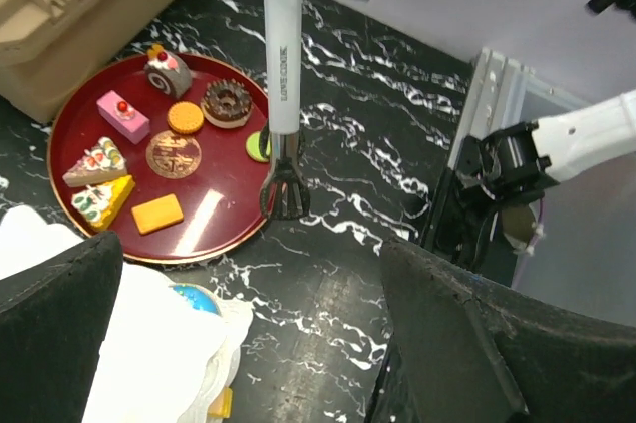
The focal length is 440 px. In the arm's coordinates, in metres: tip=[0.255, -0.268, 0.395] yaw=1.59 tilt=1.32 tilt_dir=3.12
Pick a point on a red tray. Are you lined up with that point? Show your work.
Red tray: at (218, 191)
Where the gripper would land if it went straight down: (195, 342)
Offset right in the picture ≈ 0.017 m
Offset up in the picture ≈ 0.184 m
Picture right, in the arm's axes = (cos(yaw), sin(yaw)) = (cos(1.59), sin(1.59)) = (-0.019, 1.000)
Picture up, in the arm's axes = (-sin(yaw), cos(yaw)) = (-1.000, -0.019)
Move = offset right * picture right + offset up * picture up = 0.017 * (-0.019, 1.000) + 0.184 * (-1.000, -0.019) = (-0.184, 0.014) m
Goal = tip + move = (0.255, -0.268) + (-0.184, 0.014) = (0.071, -0.254) m
Length of the move = sqrt((-0.184)^2 + 0.014^2) = 0.185 m
Lined up (within 0.02 m)? 0.185 >= 0.02, so no
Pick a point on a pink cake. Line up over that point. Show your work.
Pink cake: at (120, 114)
Where the gripper would land if it went straight down: (195, 342)
Offset right in the picture ≈ -0.112 m
Offset up in the picture ≈ 0.263 m
Picture right, in the arm's axes = (cos(yaw), sin(yaw)) = (cos(1.59), sin(1.59)) = (-0.019, 1.000)
Picture up, in the arm's axes = (-sin(yaw), cos(yaw)) = (-1.000, -0.019)
Move = offset right * picture right + offset up * picture up = -0.112 * (-0.019, 1.000) + 0.263 * (-1.000, -0.019) = (-0.261, -0.117) m
Goal = tip + move = (0.255, -0.268) + (-0.261, -0.117) = (-0.006, -0.385) m
Length of the move = sqrt((-0.261)^2 + (-0.117)^2) = 0.286 m
Lined up already (within 0.02 m)? 0.286 >= 0.02, so no
